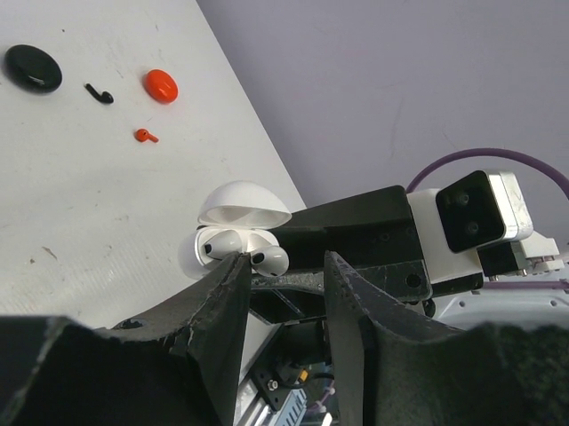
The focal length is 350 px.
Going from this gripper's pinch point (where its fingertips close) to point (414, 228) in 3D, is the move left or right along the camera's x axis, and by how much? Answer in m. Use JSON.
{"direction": "right", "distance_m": 0.078}

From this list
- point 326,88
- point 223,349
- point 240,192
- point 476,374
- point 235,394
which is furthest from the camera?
point 326,88

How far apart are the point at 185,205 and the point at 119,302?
160mm

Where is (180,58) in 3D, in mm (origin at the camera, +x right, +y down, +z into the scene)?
(-174, -266, 580)

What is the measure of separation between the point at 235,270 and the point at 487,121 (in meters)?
0.63

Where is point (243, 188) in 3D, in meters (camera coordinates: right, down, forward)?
(-0.018, -0.012, 0.152)

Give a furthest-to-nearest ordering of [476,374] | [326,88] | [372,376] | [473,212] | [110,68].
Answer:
[326,88] → [110,68] → [473,212] → [372,376] → [476,374]

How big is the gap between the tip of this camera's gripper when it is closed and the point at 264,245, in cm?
2.1

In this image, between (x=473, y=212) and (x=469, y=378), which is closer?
(x=469, y=378)

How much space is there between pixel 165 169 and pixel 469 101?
517 millimetres

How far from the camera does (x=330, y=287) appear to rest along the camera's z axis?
0.391 ft

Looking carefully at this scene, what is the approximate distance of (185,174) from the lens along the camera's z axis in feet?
1.61

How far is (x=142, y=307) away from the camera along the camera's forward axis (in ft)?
1.20

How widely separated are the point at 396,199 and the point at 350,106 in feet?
1.72

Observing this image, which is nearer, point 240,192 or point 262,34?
point 240,192

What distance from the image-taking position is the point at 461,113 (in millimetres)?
611

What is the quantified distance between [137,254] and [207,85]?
0.36 meters

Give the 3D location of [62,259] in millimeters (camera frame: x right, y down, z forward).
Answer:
(-206, 40, 321)

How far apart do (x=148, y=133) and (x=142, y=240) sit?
14.6 cm

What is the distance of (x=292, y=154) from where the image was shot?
2.504 ft

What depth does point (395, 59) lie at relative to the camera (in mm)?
625

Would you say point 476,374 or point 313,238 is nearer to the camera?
point 476,374

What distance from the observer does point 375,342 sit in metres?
0.06

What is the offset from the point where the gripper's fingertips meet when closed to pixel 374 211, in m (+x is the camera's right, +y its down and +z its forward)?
(0.052, -0.021, 0.055)

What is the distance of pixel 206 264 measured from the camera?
147 mm

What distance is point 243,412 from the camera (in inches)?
16.73

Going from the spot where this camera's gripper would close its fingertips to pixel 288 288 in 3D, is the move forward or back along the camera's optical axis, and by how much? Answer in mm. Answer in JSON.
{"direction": "forward", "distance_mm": 27}
